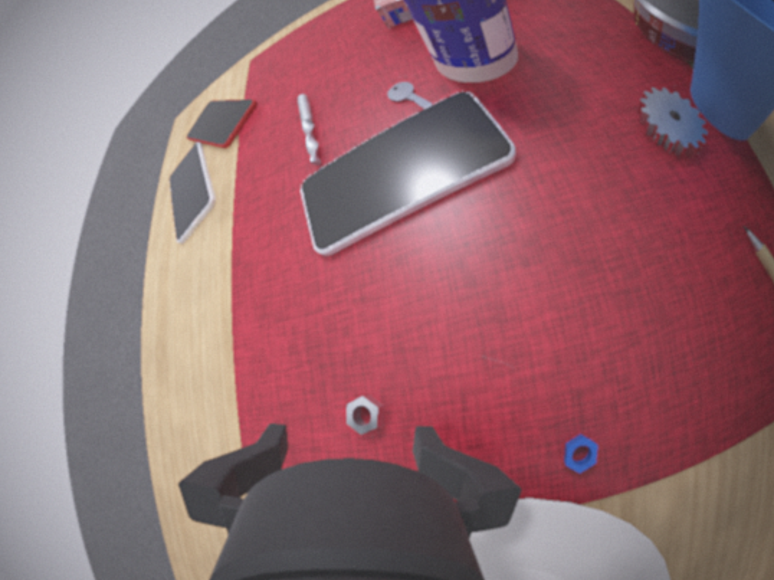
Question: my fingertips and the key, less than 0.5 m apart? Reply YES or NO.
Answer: YES

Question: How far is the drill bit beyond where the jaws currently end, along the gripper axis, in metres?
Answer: about 0.129 m

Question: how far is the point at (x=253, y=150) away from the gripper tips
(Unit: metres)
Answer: about 0.287 m

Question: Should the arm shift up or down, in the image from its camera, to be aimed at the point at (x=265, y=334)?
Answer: up

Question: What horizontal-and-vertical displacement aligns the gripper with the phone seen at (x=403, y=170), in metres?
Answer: 0.033 m right and 0.146 m up

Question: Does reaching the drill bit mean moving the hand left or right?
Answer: left

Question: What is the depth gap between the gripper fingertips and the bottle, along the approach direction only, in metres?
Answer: about 0.014 m

